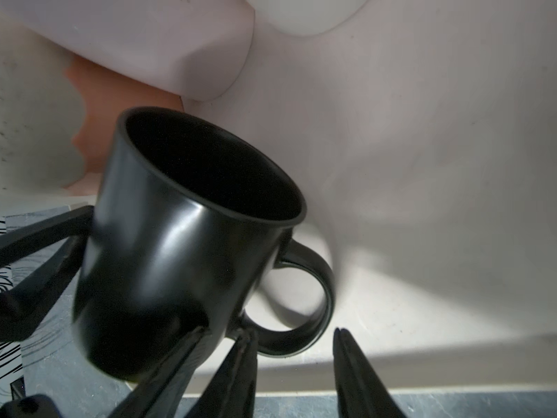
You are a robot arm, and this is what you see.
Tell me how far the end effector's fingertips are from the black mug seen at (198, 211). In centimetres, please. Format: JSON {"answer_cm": 6.1}
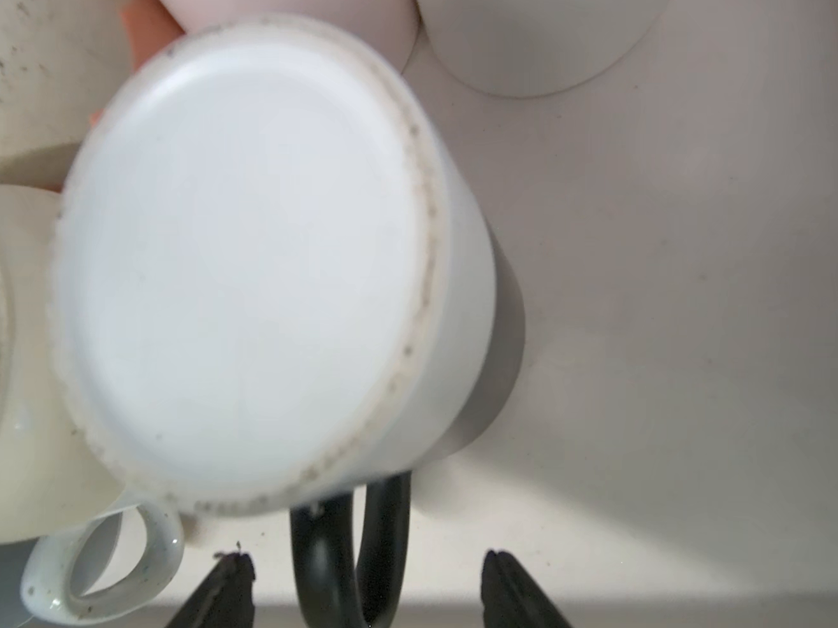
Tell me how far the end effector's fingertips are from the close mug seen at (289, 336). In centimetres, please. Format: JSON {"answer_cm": 6.3}
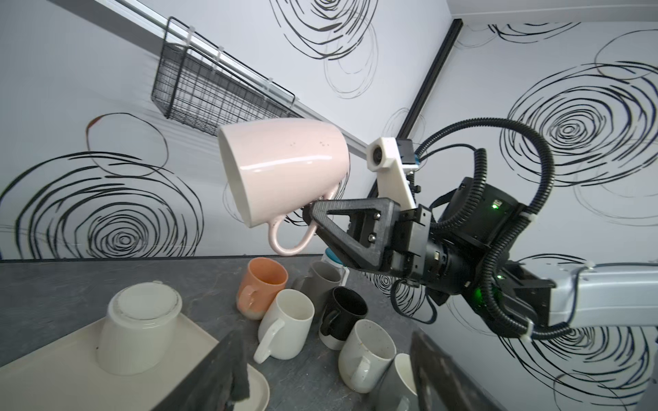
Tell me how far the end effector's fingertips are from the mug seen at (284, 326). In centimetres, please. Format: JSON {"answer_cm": 35.1}
